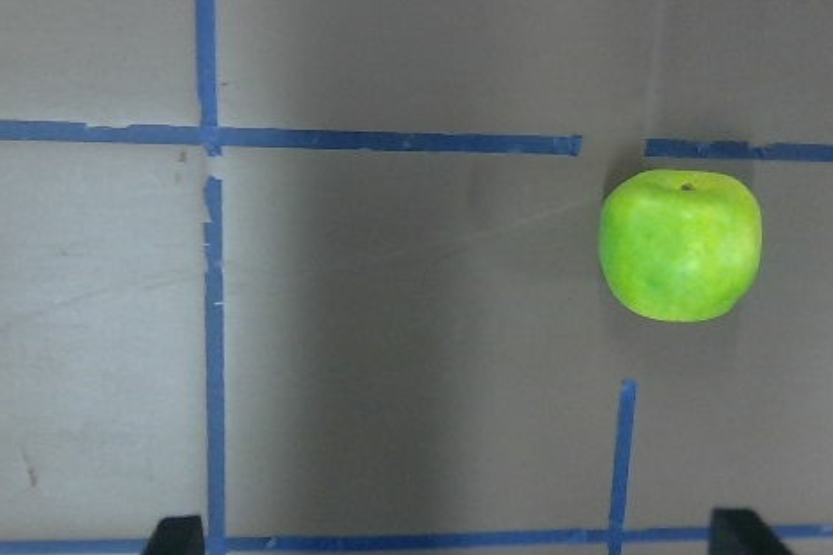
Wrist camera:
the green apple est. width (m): 0.075
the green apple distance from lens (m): 0.391
